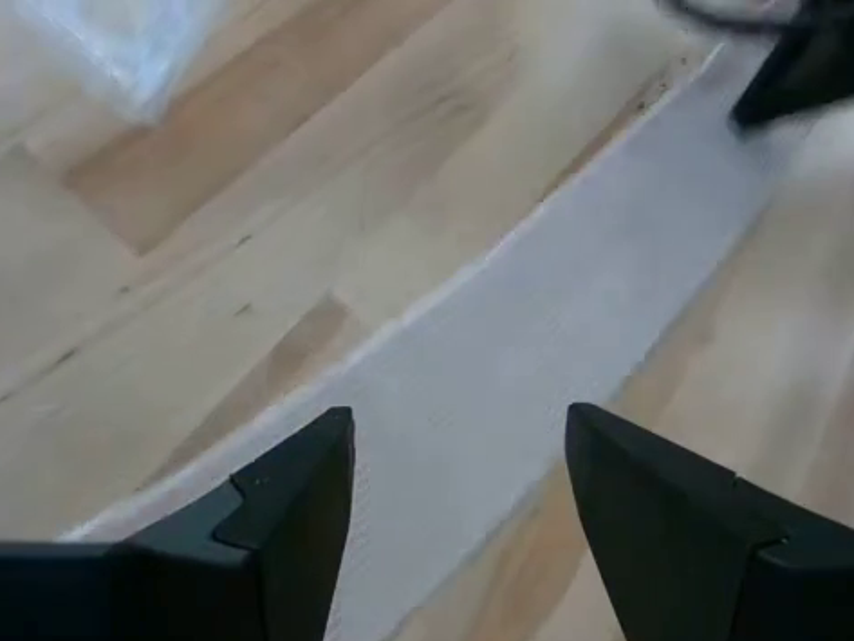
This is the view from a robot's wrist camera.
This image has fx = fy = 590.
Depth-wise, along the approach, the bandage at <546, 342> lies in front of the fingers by 4.2 inches.
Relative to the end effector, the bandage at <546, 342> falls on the right.
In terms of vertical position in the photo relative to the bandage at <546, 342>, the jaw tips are further down.
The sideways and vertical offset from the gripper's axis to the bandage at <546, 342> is 1.7 inches to the right and 0.9 inches down.
